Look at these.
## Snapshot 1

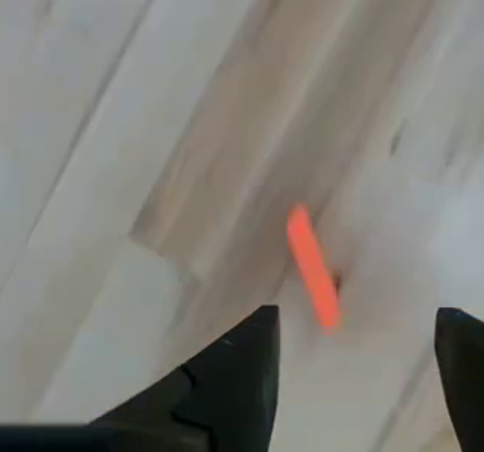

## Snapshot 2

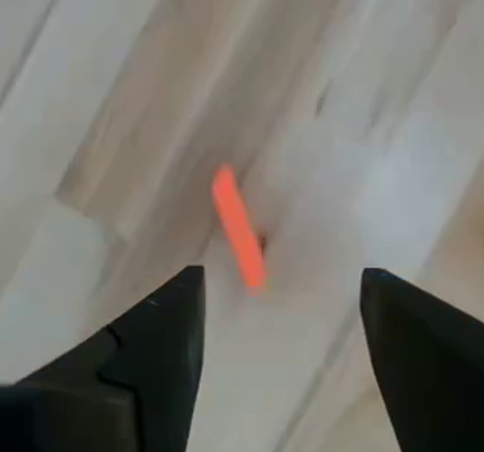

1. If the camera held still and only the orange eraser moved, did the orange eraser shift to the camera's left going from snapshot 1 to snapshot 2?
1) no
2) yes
2
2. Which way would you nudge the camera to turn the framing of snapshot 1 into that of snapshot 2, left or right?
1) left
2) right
2
